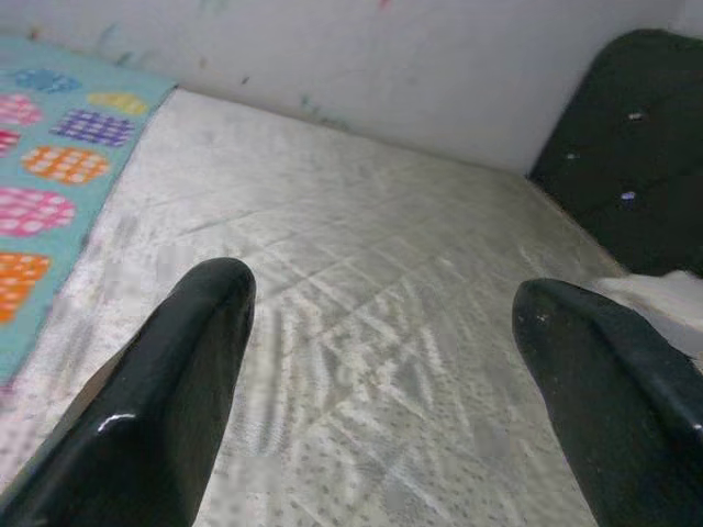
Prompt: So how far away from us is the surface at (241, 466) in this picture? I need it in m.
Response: 0.447 meters

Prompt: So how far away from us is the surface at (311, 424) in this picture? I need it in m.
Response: 0.512 meters

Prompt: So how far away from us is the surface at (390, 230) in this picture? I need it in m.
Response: 0.956 meters

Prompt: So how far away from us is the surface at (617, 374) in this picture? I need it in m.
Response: 0.069 meters

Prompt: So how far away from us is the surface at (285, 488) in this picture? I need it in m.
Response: 0.443 meters

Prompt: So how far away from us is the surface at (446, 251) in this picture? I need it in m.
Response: 0.955 meters

